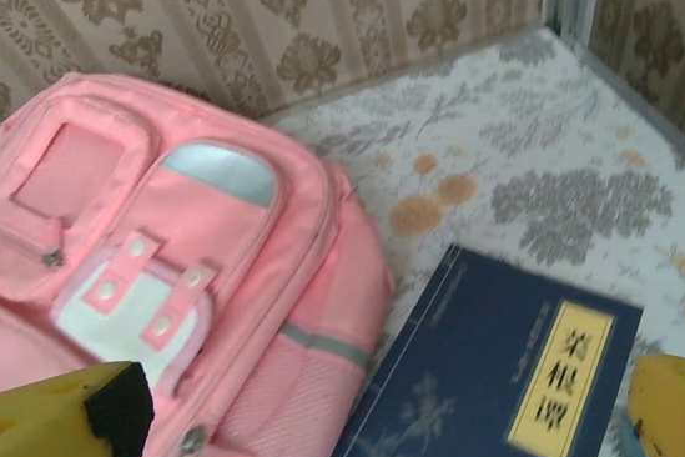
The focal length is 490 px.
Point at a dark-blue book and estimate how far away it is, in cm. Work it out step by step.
Position in the image: (503, 396)
Edges: (379, 367), (601, 443)
Size in the image = sqrt((601 - 379)^2 + (443 - 367)^2) = 235 px
Physical size ≈ 13.1 cm
Depth = focal length * physical size / size in the image = 490 * 13.1 / 235 = 27.3 cm
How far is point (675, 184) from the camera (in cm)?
36.4
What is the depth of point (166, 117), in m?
0.391
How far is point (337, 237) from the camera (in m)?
0.337
